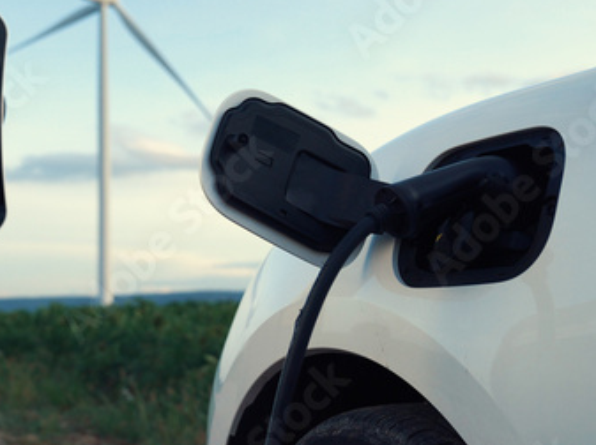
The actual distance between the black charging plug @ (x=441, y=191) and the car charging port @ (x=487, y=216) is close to 0.2 feet.
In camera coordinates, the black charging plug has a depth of 4.7 feet.
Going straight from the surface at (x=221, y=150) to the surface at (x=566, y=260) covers 1.3 feet.
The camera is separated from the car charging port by 4.7 feet.
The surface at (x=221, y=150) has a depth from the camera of 4.9 feet.
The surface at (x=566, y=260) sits 4.3 feet from the camera.
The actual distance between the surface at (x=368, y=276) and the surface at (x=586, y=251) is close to 0.8 feet.
